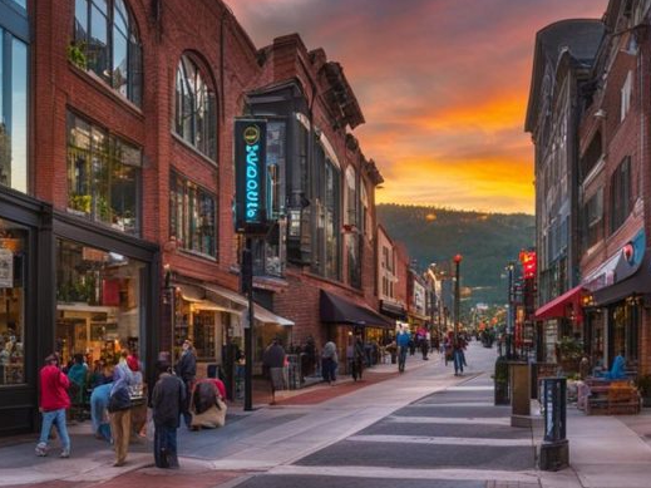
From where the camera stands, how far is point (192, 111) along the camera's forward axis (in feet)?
106

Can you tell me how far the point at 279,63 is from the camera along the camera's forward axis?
43.7 m

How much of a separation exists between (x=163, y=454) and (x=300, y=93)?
1197 inches

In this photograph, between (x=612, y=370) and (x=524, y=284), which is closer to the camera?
(x=612, y=370)

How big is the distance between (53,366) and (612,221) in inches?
973

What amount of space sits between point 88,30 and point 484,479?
1494cm

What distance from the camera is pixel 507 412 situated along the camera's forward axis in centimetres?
2413

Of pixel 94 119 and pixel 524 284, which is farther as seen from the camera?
pixel 524 284

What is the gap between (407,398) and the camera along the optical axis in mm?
29653

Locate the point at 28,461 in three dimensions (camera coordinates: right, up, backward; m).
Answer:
(-4.38, -3.20, -16.12)

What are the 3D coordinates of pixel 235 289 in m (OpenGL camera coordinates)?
(-3.09, -1.55, -36.86)

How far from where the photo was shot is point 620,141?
112ft

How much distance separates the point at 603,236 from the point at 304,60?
50.0ft

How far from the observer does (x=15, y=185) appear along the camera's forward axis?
20.7 metres

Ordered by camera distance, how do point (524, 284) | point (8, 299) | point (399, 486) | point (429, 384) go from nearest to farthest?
point (399, 486) → point (8, 299) → point (429, 384) → point (524, 284)

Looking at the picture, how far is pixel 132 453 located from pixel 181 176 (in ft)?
48.7

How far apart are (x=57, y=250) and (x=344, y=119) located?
1436 inches

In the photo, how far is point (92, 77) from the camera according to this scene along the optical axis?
23.9 m

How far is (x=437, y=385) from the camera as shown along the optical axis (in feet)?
120

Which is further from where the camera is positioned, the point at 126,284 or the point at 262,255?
the point at 262,255

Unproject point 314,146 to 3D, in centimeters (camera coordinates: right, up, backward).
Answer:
(-50, 445, -4843)

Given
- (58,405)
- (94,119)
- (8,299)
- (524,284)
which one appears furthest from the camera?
(524,284)

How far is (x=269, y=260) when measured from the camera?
39.6 m
